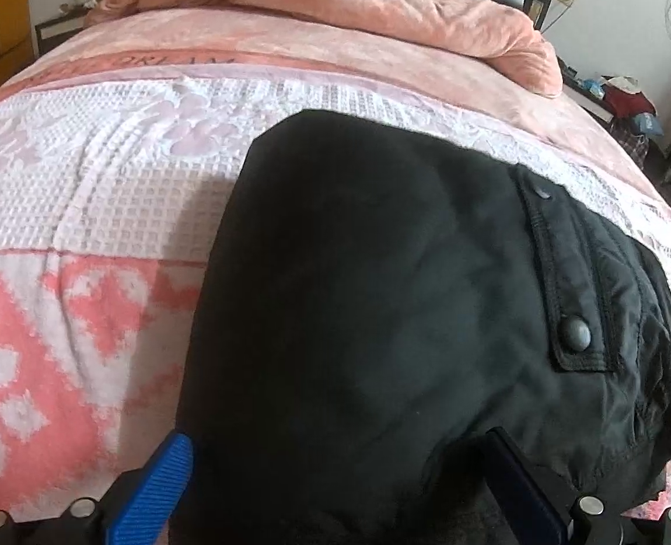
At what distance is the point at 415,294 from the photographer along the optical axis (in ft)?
0.412

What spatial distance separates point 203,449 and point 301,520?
0.040 metres

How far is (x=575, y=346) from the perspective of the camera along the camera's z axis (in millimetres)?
123

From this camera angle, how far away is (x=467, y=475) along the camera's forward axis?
0.097 metres

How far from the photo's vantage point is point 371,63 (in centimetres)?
56.9

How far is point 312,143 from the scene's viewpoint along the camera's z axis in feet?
0.545

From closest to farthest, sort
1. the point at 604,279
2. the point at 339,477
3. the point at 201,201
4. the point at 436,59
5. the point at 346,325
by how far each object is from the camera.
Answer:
the point at 339,477 < the point at 346,325 < the point at 604,279 < the point at 201,201 < the point at 436,59

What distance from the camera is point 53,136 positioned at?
293mm

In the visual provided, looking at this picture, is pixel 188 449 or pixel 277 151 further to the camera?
pixel 277 151

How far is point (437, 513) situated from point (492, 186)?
0.149 metres

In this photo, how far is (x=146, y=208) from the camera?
24.7cm

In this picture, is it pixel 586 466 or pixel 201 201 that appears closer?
pixel 586 466

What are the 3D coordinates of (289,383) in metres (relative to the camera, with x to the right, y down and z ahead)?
(-0.014, 0.034, 0.108)

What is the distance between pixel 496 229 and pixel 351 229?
2.70 inches

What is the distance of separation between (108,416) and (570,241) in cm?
25.9

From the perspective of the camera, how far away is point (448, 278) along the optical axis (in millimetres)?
132

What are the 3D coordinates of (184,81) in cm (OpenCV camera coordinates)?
(-19.4, -25.8, 39.8)

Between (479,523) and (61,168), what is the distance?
400 millimetres

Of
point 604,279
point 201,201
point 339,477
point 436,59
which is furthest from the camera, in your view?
point 436,59

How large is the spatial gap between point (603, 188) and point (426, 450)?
2.031 feet

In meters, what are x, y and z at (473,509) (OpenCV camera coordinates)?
(0.045, 0.074, 0.091)

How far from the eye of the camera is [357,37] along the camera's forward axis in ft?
2.305

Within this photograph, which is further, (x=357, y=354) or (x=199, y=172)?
(x=199, y=172)
